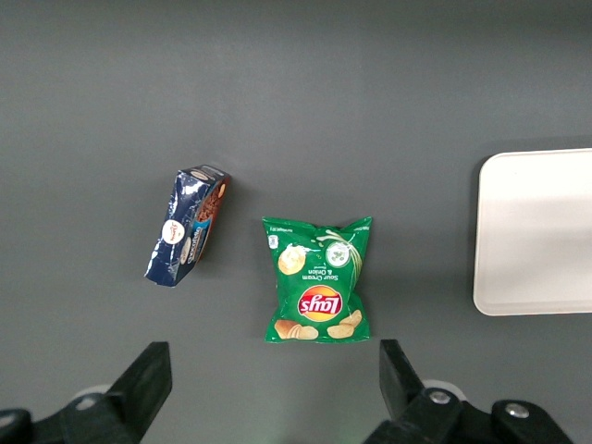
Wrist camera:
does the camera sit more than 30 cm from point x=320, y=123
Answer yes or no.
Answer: yes
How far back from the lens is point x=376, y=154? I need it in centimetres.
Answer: about 53.3 cm
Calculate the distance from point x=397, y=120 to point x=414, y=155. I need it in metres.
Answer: about 0.058 m
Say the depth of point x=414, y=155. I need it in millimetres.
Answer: about 532 mm
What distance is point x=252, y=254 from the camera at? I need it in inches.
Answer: about 22.7 in
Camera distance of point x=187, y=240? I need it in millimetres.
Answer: about 459 mm
